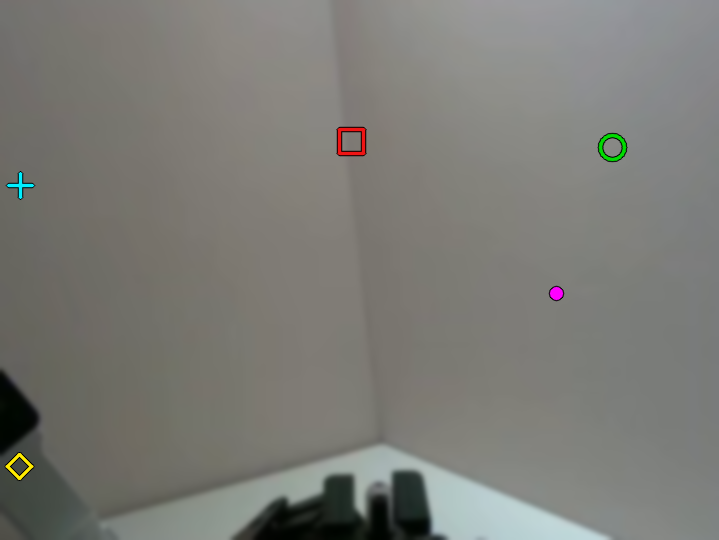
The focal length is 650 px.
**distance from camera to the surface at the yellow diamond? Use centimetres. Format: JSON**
{"answer_cm": 27}

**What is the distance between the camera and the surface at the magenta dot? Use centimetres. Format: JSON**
{"answer_cm": 64}

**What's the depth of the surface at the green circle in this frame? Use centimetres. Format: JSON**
{"answer_cm": 56}

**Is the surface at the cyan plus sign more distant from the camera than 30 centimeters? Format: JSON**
{"answer": true}

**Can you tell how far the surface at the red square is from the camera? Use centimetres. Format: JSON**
{"answer_cm": 91}

